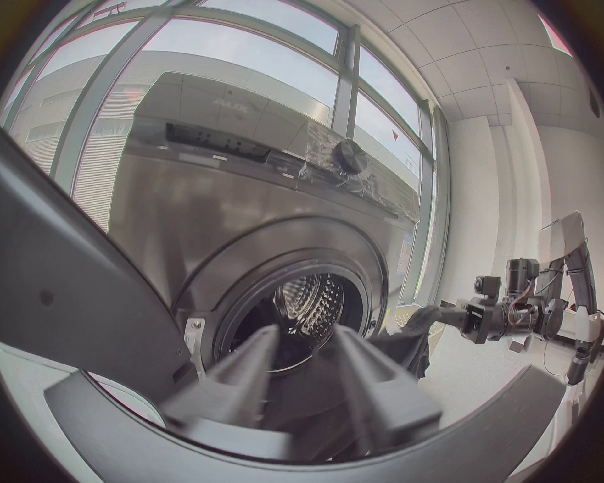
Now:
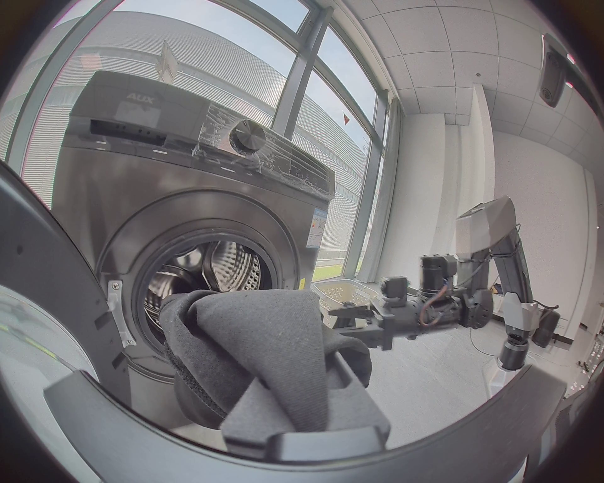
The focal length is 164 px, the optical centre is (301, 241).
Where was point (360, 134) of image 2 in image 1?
[409, 149]
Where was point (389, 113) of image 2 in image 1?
[434, 123]
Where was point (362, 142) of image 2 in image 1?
[412, 157]
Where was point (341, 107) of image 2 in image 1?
[389, 124]
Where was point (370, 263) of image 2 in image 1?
[430, 286]
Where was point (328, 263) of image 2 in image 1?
hidden
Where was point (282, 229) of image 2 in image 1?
[377, 256]
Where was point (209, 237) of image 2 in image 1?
[312, 269]
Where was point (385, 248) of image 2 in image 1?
[445, 268]
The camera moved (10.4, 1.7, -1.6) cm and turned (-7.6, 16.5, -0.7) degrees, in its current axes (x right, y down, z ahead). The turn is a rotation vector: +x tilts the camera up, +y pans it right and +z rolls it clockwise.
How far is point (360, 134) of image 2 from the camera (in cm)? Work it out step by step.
In image 1: (409, 149)
Lens distortion: too large to triangulate
Depth ~ 171.8 cm
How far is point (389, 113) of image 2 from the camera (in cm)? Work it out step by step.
In image 1: (434, 123)
Lens distortion: too large to triangulate
Depth ~ 187.1 cm
